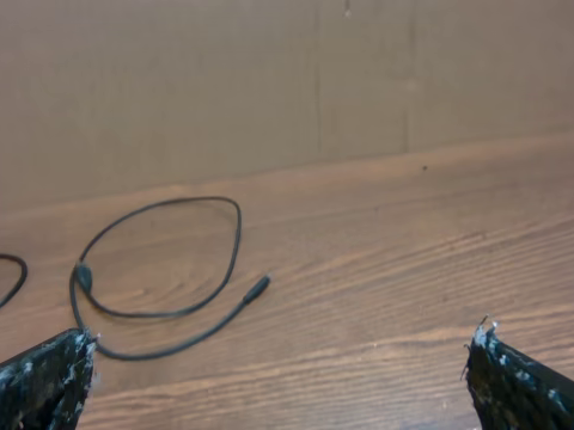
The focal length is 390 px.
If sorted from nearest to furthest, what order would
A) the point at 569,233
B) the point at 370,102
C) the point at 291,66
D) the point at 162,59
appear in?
1. the point at 569,233
2. the point at 162,59
3. the point at 291,66
4. the point at 370,102

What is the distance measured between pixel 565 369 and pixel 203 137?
1.664 feet

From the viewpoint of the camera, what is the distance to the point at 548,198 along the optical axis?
483 mm

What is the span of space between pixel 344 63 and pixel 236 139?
0.651ft

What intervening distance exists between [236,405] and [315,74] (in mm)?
466

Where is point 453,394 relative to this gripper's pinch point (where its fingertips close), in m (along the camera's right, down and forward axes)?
(0.117, 0.091, 0.172)

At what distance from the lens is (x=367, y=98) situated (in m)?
0.607

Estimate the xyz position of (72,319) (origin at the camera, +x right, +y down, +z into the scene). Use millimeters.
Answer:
(-202, 98, 362)

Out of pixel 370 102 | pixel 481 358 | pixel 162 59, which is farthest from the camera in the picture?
pixel 370 102

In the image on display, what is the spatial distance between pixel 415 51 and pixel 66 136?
1.742ft

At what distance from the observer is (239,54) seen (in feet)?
1.795

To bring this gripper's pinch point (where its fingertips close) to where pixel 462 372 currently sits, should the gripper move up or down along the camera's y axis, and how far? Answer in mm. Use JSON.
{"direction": "down", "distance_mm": 81}

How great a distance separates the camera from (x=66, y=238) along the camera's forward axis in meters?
0.494

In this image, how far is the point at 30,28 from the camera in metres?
0.490

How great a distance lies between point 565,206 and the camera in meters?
0.466

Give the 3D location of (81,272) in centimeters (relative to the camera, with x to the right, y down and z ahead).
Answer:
(-21.8, 6.2, 41.1)

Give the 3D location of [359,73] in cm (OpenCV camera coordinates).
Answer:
(11.0, -21.5, 58.8)

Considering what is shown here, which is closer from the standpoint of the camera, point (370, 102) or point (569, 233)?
point (569, 233)

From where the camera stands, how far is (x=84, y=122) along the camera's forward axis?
0.550 m

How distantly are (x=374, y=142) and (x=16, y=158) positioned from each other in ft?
1.786

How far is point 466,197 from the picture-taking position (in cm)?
50.4

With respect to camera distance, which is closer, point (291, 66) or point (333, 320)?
point (333, 320)

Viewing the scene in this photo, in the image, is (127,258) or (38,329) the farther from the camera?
(127,258)

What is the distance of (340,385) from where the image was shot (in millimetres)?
280

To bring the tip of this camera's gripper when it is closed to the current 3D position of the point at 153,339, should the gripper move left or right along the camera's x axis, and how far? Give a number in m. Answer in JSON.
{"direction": "left", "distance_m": 0.114}

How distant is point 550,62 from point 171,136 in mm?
620

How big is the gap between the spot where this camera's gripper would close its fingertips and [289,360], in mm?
222
